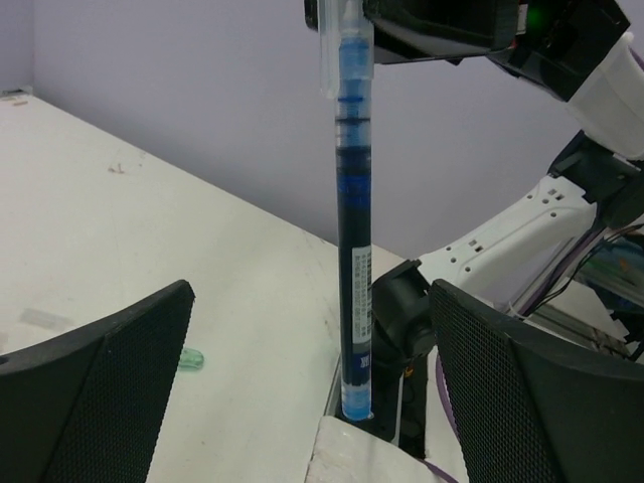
> How far does the camera sit from the spot at pixel (300, 140)? No need to be exact. Reply in plain English.
The depth is 70 cm.
> Tell me the distance from the viewpoint to the spot at pixel (266, 166). No need to be exact. Reply in plain English.
The spot at pixel (266, 166) sits about 74 cm away.
> The spot at pixel (211, 143) or the spot at pixel (491, 262), farther from camera? Reply in plain English.
The more distant is the spot at pixel (211, 143).
> How far back from the lens is the spot at pixel (146, 367)? No need to be exact. Reply in plain English.
Roughly 11 cm.
> What's the extra depth of the spot at pixel (624, 280) beyond the spot at pixel (105, 255)? No need to be exact. Reply in plain English.
I'd say 65 cm.
> Using depth, how far is the spot at pixel (211, 143) from the spot at pixel (266, 166)? No need to be exact. Reply in plain English.
They're about 11 cm apart.
